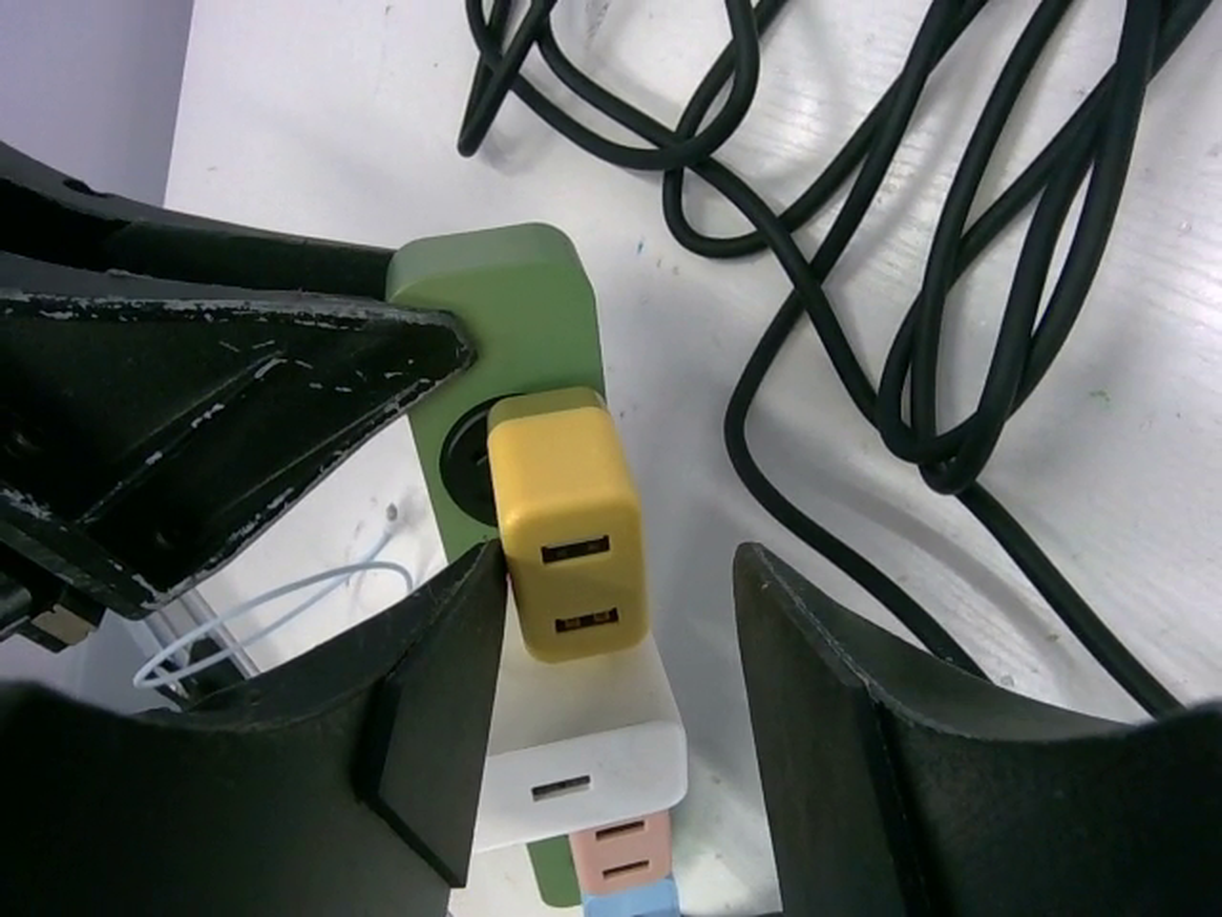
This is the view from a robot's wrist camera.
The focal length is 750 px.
Input: Considering only width, is the plug narrow enough to pass between fingers opened to 5 cm?
Output: yes
Input: how far and which way, in camera directions (left/right, up/down, forward/back), is the plug at x=566, y=526 from the socket at x=506, y=316? Report lengths in cm. Use signs: + is right and up and forward.
Output: [+1.5, -4.3, -2.6]
